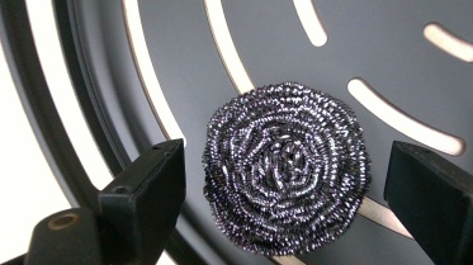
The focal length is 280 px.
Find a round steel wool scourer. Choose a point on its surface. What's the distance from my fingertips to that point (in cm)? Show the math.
Where the fingertips would meet: at (280, 150), depth ≈ 11.2 cm
Round steel wool scourer: at (285, 156), depth ≈ 10.5 cm
Forward = object depth - fingertip depth = 10.5 - 11.2 = -0.7 cm
Right of the fingertips ≈ 0.2 cm
Down from the fingertips ≈ 0.2 cm
Total distance = sqrt(forward^2 + right^2 + down^2) = sqrt((-0.7)^2 + 0.2^2 + 0.2^2) = 0.8 cm
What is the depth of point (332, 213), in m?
0.103
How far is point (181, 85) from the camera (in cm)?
13.4
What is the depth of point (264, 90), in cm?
9.5
